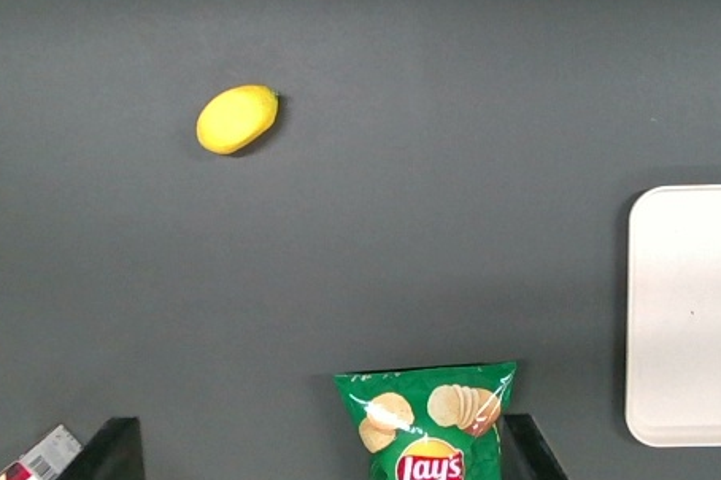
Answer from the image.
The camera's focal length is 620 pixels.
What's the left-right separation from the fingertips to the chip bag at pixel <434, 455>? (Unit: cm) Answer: 7.9 to the right
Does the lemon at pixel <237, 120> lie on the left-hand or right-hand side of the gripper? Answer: left
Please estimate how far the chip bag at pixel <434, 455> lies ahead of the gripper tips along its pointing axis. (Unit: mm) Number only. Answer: 355
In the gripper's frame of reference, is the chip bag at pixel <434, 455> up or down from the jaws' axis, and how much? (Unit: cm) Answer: 22.0 down
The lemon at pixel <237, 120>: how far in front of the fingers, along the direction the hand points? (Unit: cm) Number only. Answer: 40.7
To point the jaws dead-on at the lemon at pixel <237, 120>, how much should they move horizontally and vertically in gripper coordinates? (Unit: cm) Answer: 9.7 to the left, 7.6 up
